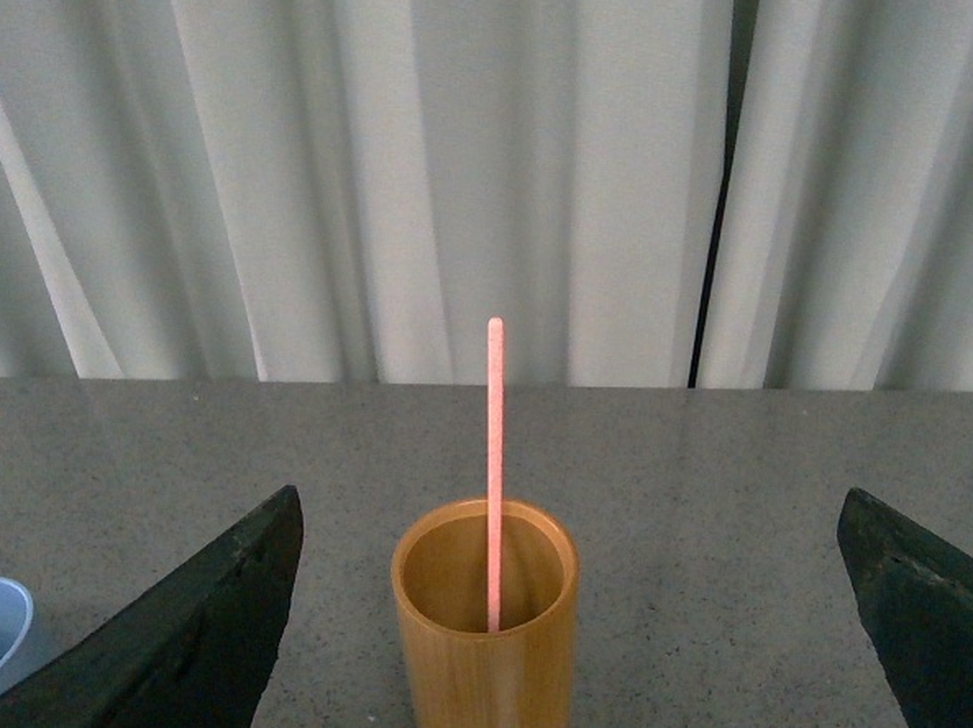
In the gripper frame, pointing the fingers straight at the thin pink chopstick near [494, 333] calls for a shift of 1.3 centimetres left and 7.0 centimetres down.
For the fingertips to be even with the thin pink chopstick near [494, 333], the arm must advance 19.0 centimetres.
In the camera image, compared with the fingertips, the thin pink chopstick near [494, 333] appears higher.
